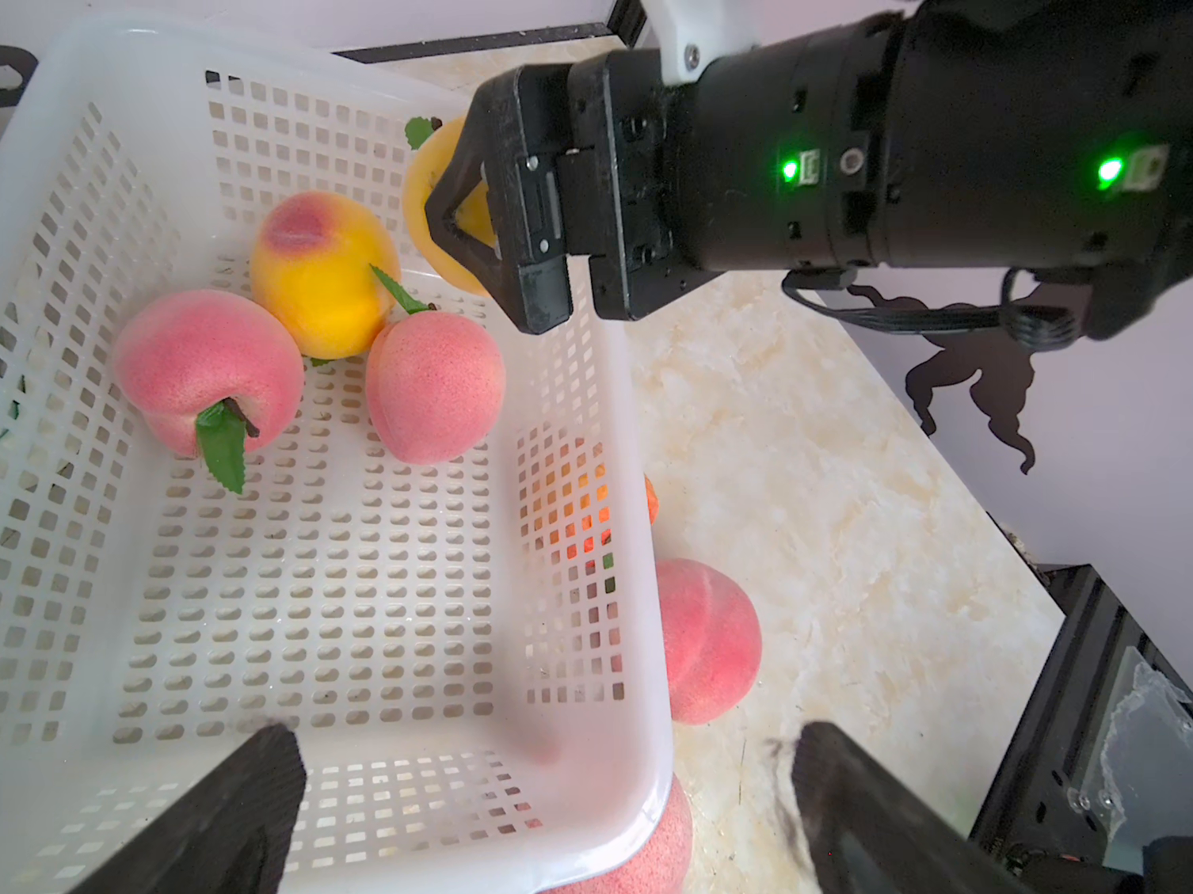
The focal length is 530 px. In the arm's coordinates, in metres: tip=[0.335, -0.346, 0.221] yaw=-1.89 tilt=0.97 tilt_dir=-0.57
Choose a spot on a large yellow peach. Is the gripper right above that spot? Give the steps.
Large yellow peach: pixel (425, 186)
Spot straight below the gripper: (409, 746)
Offset right in the image ≈ -0.030 m (measured in the arm's xy plane; from this camera angle, the point appears right of the landing spot)
Offset up in the image ≈ 0.186 m
Image right, in the arm's axes = (cos(yaw), sin(yaw)) = (cos(-1.89), sin(-1.89)) = (-0.314, -0.949)
Image up, in the arm's axes = (-sin(yaw), cos(yaw)) = (0.949, -0.314)
Move = offset right × image right + offset up × image up = -0.030 × (-0.314, -0.949) + 0.186 × (0.949, -0.314) = (0.186, -0.030) m
Target = tip + move = (0.335, -0.346) + (0.186, -0.030) = (0.521, -0.376) m
Length of the move = √(0.186² + (-0.030)²) = 0.188 m
Lined up (within 0.02 m)? 0.188 ≥ 0.02, so no
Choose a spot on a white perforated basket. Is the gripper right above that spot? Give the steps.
White perforated basket: pixel (590, 830)
Spot straight below the gripper: (409, 746)
Offset right in the image ≈ 0.057 m
Offset up in the image ≈ -0.025 m
Image right, in the arm's axes = (cos(yaw), sin(yaw)) = (cos(-1.89), sin(-1.89)) = (-0.314, -0.949)
Image up, in the arm's axes = (-sin(yaw), cos(yaw)) = (0.949, -0.314)
Move = offset right × image right + offset up × image up = 0.057 × (-0.314, -0.949) + (-0.025) × (0.949, -0.314) = (-0.042, -0.046) m
Target = tip + move = (0.335, -0.346) + (-0.042, -0.046) = (0.293, -0.392) m
Length of the move = √((-0.042)² + (-0.046)²) = 0.062 m
Lined up (within 0.02 m)? 0.062 ≥ 0.02, so no
